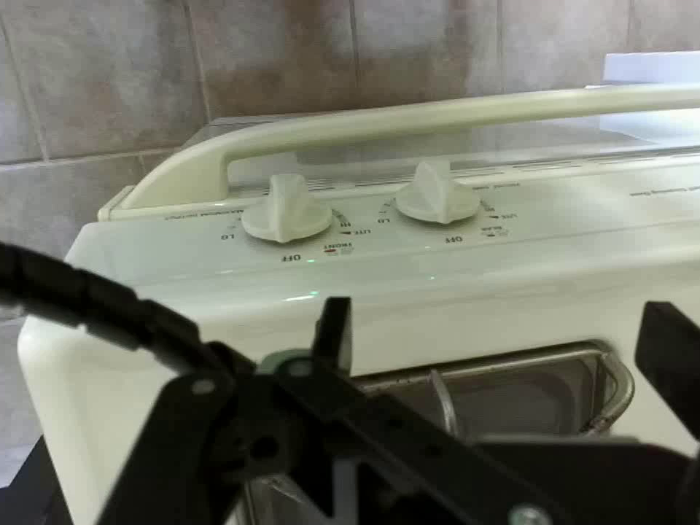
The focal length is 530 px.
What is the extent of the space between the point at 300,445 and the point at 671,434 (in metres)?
0.338

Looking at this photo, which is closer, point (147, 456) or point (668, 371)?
point (147, 456)

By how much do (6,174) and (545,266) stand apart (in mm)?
784

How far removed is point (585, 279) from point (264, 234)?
20.4cm

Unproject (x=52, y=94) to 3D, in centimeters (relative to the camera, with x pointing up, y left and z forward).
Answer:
(23.1, 40.5, 77.1)

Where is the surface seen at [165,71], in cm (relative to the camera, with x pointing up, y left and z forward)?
(26.8, 25.6, 77.6)

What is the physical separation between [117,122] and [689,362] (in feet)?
2.667

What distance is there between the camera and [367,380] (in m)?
0.311

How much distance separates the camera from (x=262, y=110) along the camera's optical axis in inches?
31.70

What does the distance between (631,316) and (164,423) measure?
300 millimetres

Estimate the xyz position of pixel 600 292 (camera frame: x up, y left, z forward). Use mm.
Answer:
(-18, -150, 309)

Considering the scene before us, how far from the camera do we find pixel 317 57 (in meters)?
0.789

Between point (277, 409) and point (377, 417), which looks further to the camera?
point (277, 409)

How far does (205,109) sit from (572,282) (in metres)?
0.641

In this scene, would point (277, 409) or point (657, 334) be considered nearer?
point (277, 409)

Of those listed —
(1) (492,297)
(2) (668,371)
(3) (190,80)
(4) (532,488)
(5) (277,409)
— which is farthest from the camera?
(3) (190,80)

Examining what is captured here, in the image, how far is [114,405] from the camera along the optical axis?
30.9cm

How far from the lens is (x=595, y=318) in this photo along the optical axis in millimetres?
314

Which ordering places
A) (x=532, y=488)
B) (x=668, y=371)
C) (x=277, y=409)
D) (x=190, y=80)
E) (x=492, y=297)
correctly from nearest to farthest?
1. (x=532, y=488)
2. (x=277, y=409)
3. (x=668, y=371)
4. (x=492, y=297)
5. (x=190, y=80)

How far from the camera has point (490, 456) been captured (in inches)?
3.45

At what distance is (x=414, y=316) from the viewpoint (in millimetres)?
301

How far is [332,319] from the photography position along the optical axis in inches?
5.55

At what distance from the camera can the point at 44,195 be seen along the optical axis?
32.03 inches
